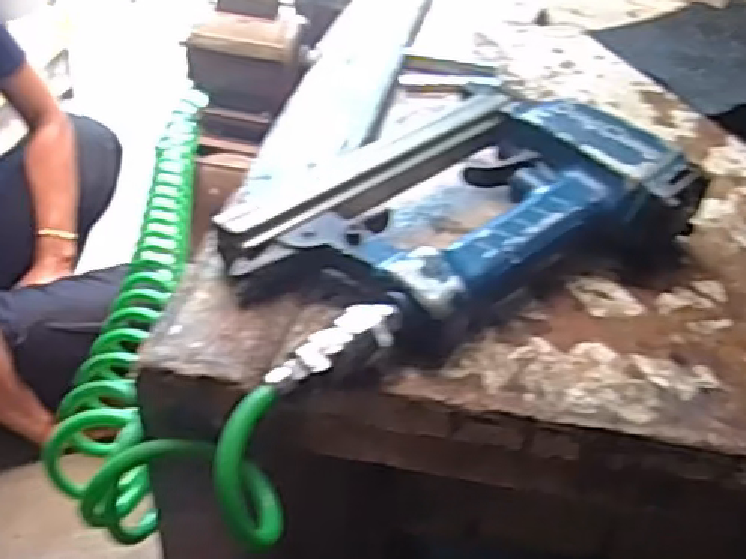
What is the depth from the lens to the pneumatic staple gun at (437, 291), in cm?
40.9
